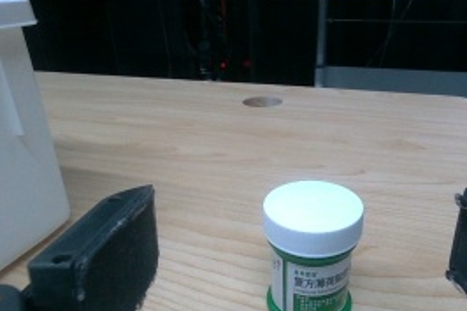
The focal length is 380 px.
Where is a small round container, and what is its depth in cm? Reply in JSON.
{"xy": [315, 209], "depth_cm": 15.2}
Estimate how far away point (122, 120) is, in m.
0.43
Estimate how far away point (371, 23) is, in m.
1.91
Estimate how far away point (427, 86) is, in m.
1.52
